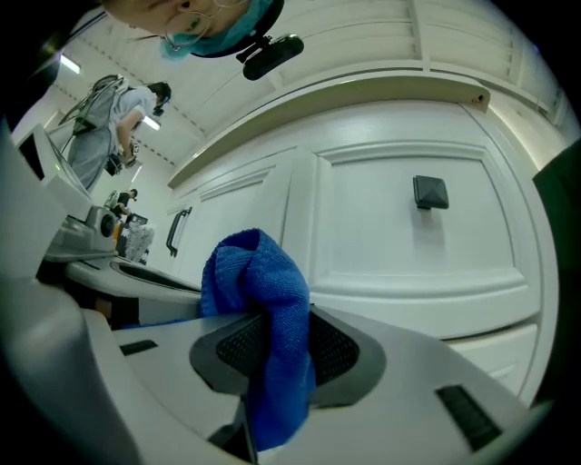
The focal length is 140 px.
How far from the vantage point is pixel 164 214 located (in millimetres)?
416

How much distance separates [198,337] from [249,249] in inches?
2.40

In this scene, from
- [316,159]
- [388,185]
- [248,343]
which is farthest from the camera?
[316,159]

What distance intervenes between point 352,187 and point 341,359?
0.463ft

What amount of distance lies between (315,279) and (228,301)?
7.0cm

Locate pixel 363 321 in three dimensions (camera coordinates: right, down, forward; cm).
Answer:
(4.2, 4.9, 6.6)

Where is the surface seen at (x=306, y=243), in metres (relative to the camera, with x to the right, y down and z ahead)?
(0.015, 0.006, 0.127)

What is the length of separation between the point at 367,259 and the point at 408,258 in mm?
35

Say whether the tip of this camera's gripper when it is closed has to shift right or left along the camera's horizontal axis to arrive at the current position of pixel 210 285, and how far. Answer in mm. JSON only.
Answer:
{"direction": "left", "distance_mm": 51}

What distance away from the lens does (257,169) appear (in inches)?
8.05

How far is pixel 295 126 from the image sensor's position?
0.209 meters

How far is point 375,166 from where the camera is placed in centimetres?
12.5

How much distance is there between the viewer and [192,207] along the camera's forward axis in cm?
28.6

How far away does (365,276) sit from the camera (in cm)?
10.0

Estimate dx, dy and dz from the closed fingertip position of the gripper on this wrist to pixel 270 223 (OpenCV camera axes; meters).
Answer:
(-0.016, -0.068, 0.048)

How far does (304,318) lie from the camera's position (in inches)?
3.28

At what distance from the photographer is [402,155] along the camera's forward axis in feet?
0.369

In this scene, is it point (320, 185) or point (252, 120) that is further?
point (252, 120)

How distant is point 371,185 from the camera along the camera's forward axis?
121mm

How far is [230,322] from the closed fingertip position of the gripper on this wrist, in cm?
4.8

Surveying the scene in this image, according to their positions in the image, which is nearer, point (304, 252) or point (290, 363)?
point (290, 363)

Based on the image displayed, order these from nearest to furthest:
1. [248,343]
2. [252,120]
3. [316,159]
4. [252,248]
[248,343], [252,248], [316,159], [252,120]

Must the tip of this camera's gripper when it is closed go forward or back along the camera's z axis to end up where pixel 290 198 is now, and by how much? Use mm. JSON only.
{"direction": "forward", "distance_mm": 46}

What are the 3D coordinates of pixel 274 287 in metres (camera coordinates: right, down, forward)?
(-0.010, 0.030, 0.079)

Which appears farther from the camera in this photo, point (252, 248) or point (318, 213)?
point (318, 213)

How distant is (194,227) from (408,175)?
354 millimetres

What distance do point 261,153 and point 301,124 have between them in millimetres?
89
